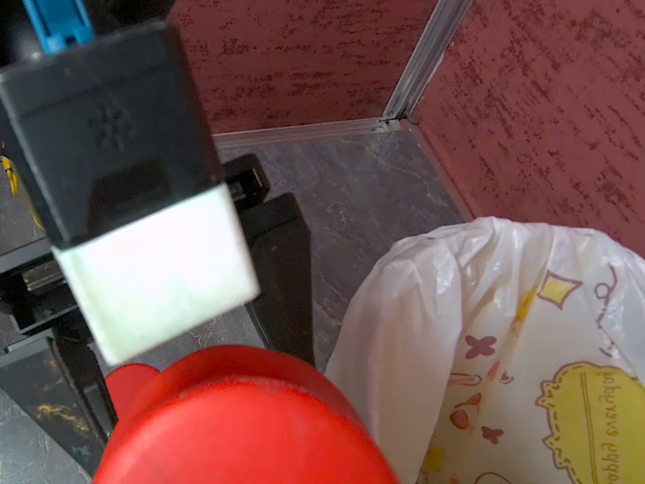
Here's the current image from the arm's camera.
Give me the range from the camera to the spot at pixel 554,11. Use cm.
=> 63.1 cm
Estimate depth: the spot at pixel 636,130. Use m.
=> 0.564 m
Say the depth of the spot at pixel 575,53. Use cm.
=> 61.3 cm
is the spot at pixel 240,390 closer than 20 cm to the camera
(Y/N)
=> Y
